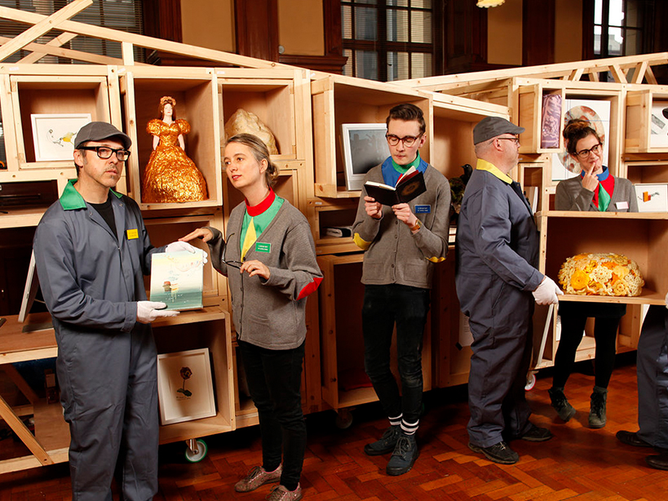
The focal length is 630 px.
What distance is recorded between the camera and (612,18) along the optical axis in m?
9.27

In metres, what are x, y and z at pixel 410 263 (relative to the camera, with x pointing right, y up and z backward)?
(0.37, -0.06, -3.06)

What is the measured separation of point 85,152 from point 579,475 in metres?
2.71

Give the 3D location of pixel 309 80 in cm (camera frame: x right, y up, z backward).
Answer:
(-13, 91, -339)

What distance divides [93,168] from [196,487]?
5.31 ft

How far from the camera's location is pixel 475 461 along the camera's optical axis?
327cm

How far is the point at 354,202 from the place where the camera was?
372 cm

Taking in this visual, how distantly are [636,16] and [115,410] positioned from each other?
385 inches

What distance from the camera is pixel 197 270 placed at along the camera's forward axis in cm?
279

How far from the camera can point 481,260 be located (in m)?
3.04

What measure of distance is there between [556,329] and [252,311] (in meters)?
2.58

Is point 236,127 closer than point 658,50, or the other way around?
point 236,127

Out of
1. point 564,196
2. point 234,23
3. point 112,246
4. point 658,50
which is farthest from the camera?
point 658,50

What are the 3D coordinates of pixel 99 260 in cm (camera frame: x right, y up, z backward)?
(-92, -4, -248)

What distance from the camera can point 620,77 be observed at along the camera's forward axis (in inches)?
190

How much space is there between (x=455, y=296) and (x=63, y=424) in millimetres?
2367

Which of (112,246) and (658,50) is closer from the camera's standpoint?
(112,246)

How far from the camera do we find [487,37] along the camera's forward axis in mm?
8190

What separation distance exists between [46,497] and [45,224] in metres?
1.44

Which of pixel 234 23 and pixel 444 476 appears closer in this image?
pixel 444 476

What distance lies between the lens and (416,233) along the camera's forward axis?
9.57 ft

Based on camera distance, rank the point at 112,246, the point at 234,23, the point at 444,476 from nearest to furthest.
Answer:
1. the point at 112,246
2. the point at 444,476
3. the point at 234,23

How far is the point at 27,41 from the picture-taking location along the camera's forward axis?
303cm
